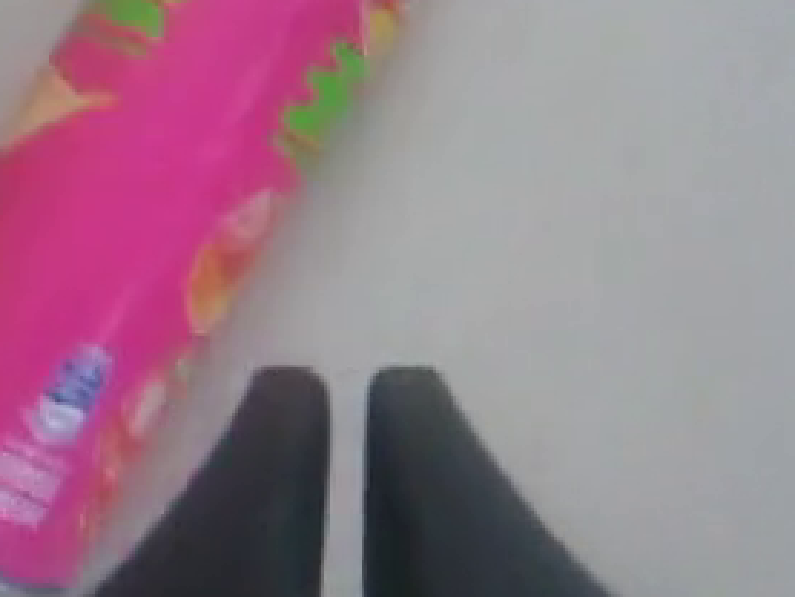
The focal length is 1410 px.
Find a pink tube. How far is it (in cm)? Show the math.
Pixel: (156, 165)
Edges: (50, 63), (278, 208)
Apparent size = √((278 − 50)² + (208 − 63)²) = 270 px
Real size ≈ 5.7 cm
Distance = focal length × real size ÷ apparent size = 1410 × 5.7 ÷ 270 = 29.8 cm
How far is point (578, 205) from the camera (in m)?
0.362
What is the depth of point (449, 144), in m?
0.363
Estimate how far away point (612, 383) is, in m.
0.355
